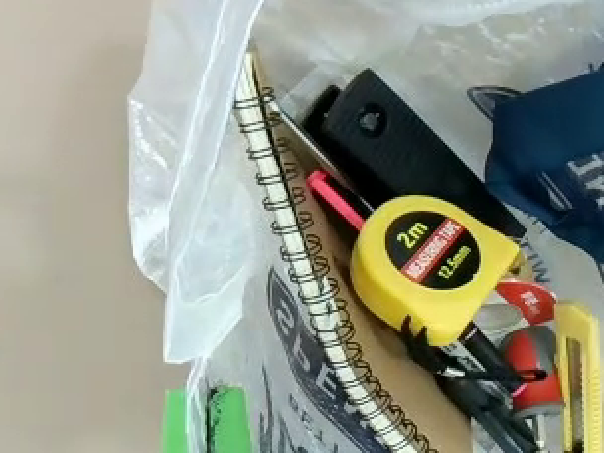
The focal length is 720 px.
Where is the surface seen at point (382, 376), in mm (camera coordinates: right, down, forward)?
(27, 50, 238)

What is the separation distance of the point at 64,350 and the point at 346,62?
0.194 m

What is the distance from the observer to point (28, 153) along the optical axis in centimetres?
32.7

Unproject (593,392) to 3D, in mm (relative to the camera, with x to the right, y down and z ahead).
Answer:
(123, 68, 280)

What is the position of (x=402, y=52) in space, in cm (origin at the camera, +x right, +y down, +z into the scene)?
(3.6, -6.2, 25.0)

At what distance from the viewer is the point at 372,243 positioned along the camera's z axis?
0.252m

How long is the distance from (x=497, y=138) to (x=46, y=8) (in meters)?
0.218

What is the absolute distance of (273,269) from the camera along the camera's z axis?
7.54 inches

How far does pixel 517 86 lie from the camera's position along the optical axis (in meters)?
0.250

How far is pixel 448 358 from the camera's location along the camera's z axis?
0.277 meters

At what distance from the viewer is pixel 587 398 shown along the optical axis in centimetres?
28.1

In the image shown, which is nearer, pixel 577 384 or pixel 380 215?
pixel 380 215

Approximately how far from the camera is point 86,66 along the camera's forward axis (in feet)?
1.086

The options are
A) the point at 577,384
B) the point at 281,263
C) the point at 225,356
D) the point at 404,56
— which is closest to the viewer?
the point at 225,356

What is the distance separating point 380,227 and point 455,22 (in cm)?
7.6

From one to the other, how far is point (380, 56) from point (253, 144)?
96 mm

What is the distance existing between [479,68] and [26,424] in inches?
10.51

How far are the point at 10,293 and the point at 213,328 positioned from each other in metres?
0.218

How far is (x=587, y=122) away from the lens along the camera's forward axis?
0.232m

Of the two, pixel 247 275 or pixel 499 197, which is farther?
pixel 499 197

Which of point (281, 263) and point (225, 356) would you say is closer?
point (225, 356)

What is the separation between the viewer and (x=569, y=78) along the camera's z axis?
0.232 m

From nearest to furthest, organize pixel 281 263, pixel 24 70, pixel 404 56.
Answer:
pixel 281 263, pixel 404 56, pixel 24 70
